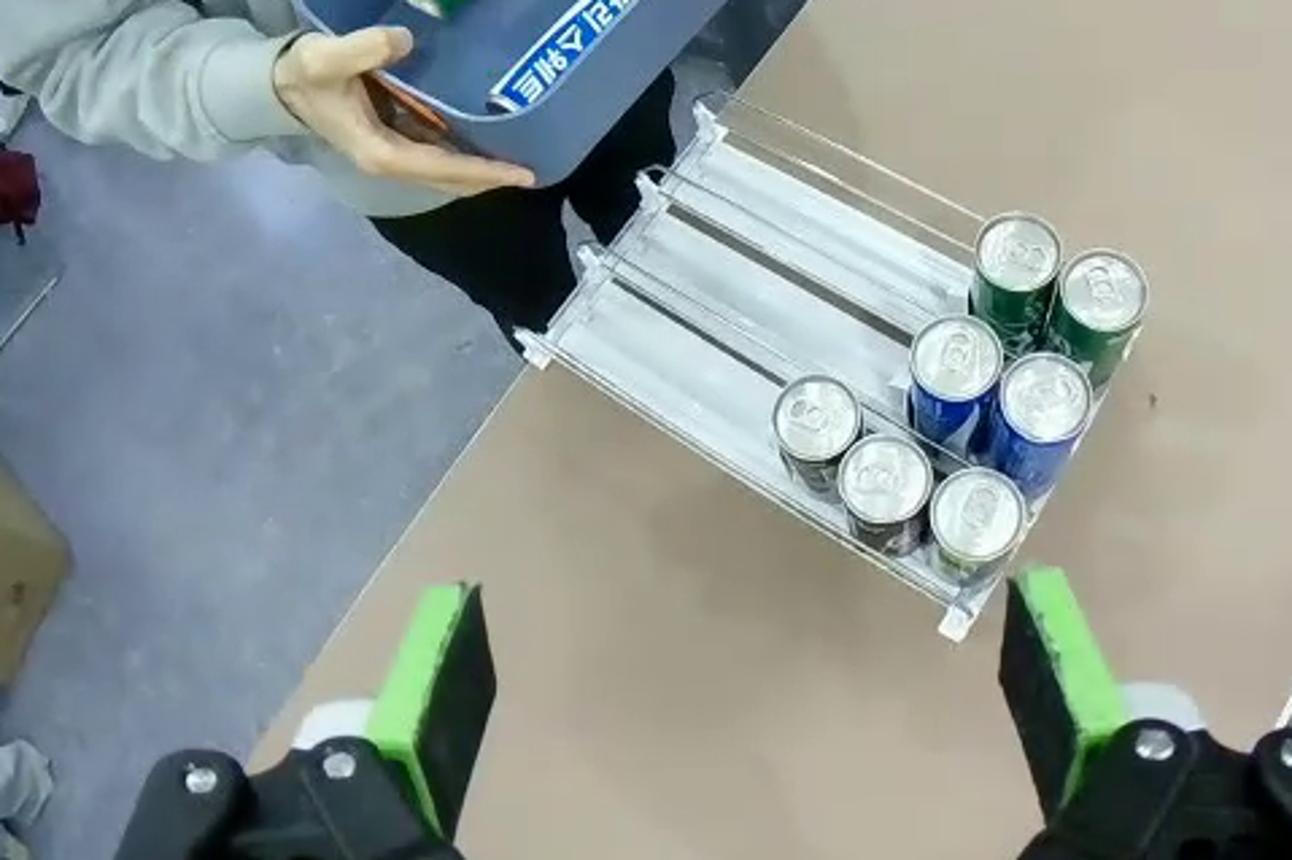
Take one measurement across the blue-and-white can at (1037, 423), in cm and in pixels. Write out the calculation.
True span ~ 4.9 cm
Edge pixels: (995, 400), (1074, 443)
Span in pixels = sqrt((1074 - 995)**2 + (443 - 400)**2) = 90 px
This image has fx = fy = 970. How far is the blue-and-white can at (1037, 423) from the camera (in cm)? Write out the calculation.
Distance = focal length * true span / span in pixels = 970 * 4.9 / 90 = 52.8 cm
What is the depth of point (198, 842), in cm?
7.3
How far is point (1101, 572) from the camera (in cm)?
59.6
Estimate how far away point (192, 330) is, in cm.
189.4
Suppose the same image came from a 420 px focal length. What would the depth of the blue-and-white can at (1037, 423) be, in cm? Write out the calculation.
Distance = focal length * true span / span in pixels = 420 * 4.9 / 90 = 22.9 cm
